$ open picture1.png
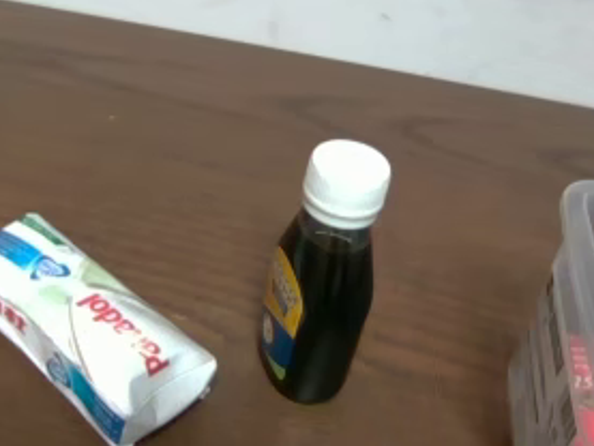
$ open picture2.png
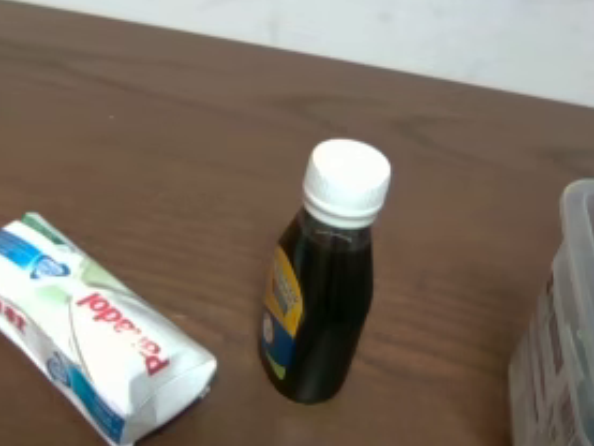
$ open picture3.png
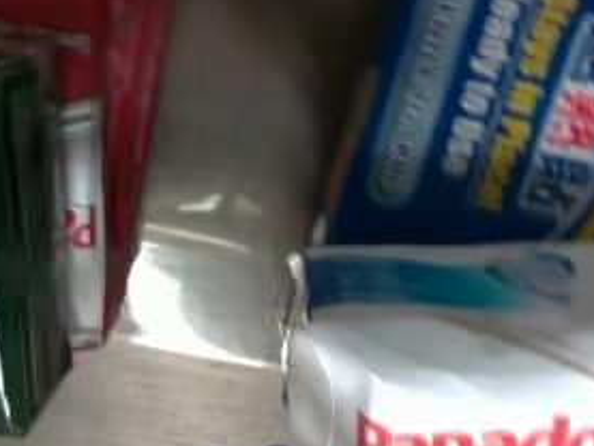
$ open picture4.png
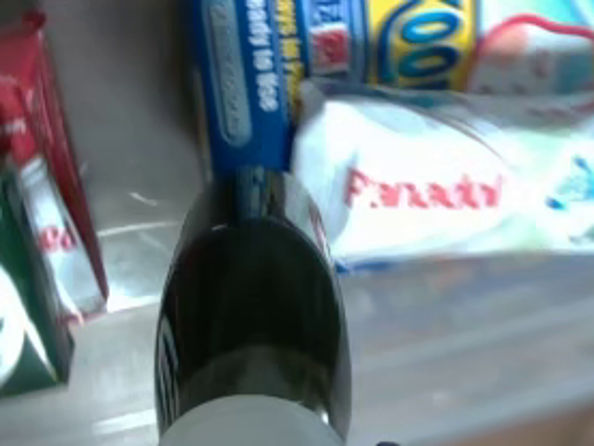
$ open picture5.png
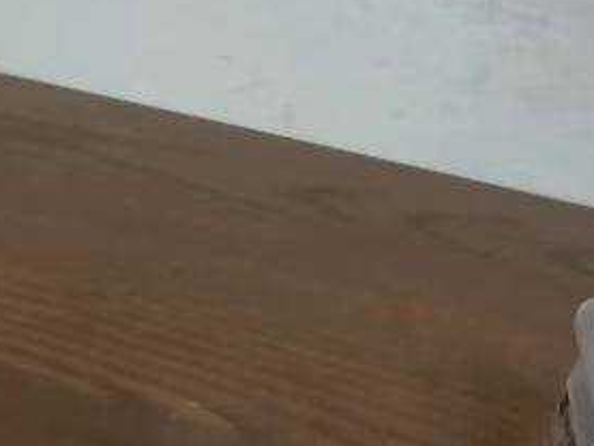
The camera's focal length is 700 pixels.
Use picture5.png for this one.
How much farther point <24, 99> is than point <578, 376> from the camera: 30.8 centimeters.
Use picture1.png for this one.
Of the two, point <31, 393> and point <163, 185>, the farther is point <163, 185>.
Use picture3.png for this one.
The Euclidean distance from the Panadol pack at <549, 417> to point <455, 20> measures 6.9 centimeters.
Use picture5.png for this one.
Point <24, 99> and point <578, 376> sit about 48.8 centimeters from each other.
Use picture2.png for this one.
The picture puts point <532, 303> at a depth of 38.5 centimeters.
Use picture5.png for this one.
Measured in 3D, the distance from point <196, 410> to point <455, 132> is 36.8 centimeters.
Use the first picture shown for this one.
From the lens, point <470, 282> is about 39.1 centimeters away.
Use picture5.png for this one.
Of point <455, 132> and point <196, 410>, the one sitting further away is point <455, 132>.
